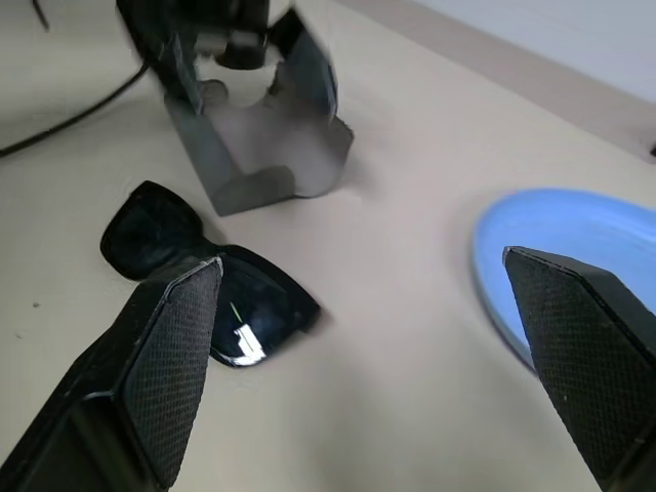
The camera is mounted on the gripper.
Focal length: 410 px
Along the optical axis, point [376, 211] is offset behind point [190, 290] by 19.7 cm.
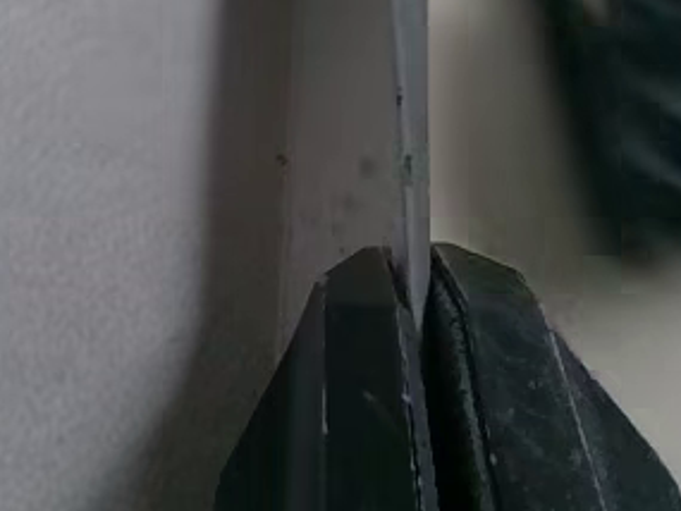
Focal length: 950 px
Along the optical axis, point [154, 25] is offset behind point [455, 278] by 4.2 cm.
